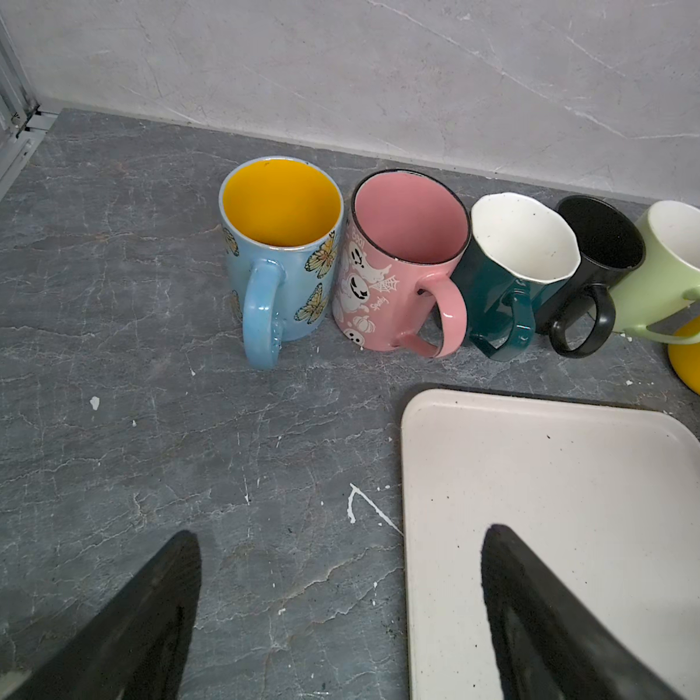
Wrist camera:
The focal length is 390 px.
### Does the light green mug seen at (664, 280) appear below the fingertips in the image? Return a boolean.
False.

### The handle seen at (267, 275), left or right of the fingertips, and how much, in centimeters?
Approximately 4.5cm to the left.

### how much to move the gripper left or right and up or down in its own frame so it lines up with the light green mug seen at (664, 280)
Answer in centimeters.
The in-plane displacement from the gripper axis to the light green mug seen at (664, 280) amounts to 27.9cm to the right and 2.6cm down.

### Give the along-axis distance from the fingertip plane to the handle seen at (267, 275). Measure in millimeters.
Still 173mm.

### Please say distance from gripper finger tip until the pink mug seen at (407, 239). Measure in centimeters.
I estimate 27.3cm.

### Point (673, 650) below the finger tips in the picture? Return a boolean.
True.

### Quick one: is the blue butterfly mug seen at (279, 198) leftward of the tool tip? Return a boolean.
true

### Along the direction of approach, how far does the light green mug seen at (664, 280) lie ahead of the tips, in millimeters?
The light green mug seen at (664, 280) is 253mm ahead.

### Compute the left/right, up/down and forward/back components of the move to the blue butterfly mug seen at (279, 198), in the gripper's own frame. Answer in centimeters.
The hand-frame displacement from the fingertips to the blue butterfly mug seen at (279, 198) is 4.6cm to the left, 3.9cm up and 25.3cm forward.

